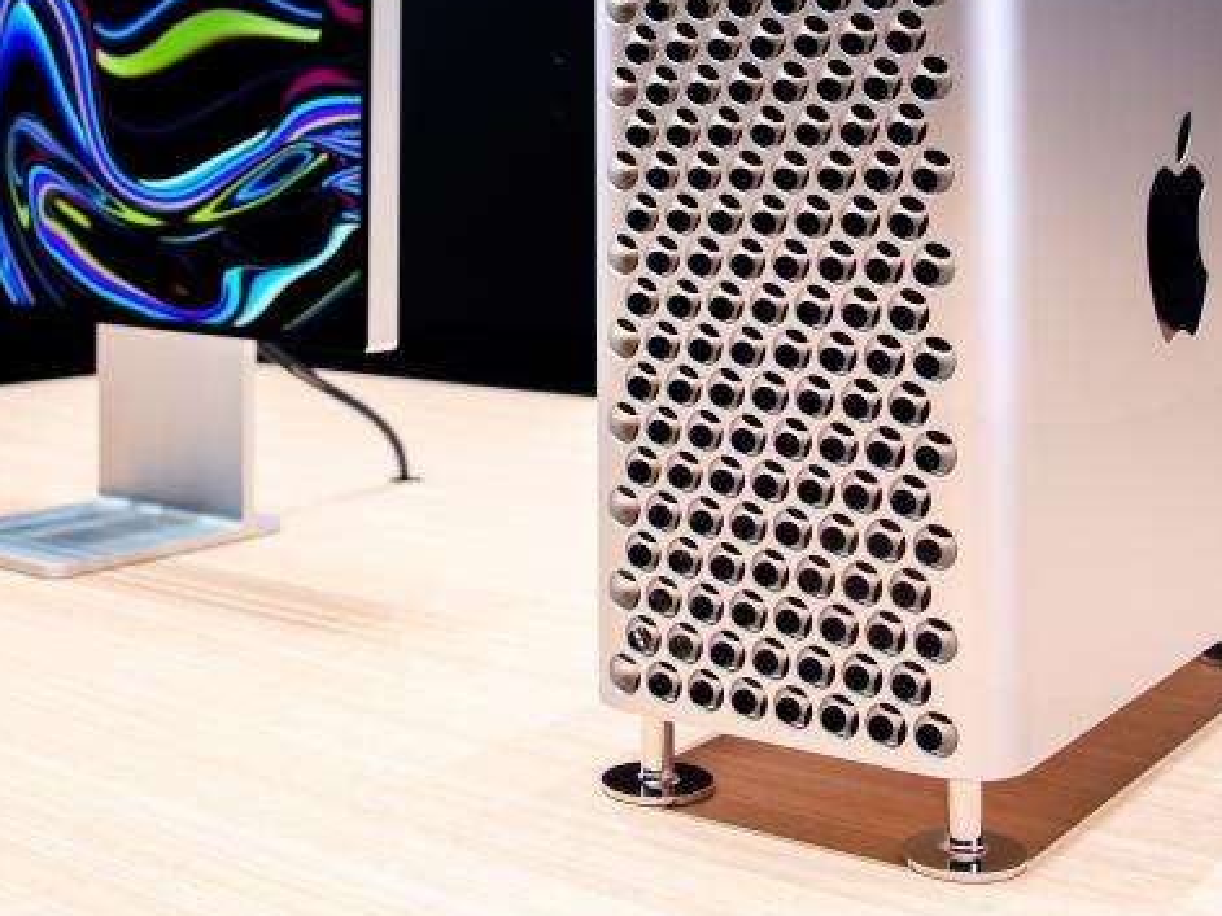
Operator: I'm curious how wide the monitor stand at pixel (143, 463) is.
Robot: 0.17 metres.
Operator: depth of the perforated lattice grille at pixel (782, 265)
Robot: 0.96 metres.
